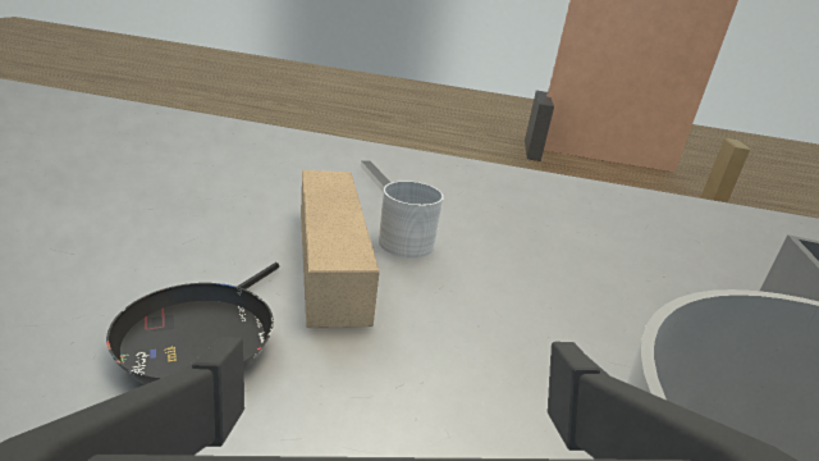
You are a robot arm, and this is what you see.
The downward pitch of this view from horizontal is 27 degrees.
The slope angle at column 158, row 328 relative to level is 0 degrees.
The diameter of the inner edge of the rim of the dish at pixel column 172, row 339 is 76 millimetres.
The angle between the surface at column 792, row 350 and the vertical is 6 degrees.
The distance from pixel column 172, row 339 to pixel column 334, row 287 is 86 millimetres.
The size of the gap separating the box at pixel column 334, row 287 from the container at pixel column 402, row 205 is 18 millimetres.
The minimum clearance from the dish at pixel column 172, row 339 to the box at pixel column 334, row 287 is 18 millimetres.
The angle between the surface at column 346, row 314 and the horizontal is 90 degrees.
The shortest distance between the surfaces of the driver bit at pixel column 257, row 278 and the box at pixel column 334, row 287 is 15 millimetres.
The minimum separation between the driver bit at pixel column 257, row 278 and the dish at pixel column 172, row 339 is 12 millimetres.
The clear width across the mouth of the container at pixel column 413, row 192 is 41 millimetres.
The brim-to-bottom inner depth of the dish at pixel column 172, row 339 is 9 millimetres.
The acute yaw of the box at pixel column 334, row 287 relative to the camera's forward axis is 15 degrees.
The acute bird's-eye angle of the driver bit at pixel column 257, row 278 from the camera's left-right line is 64 degrees.
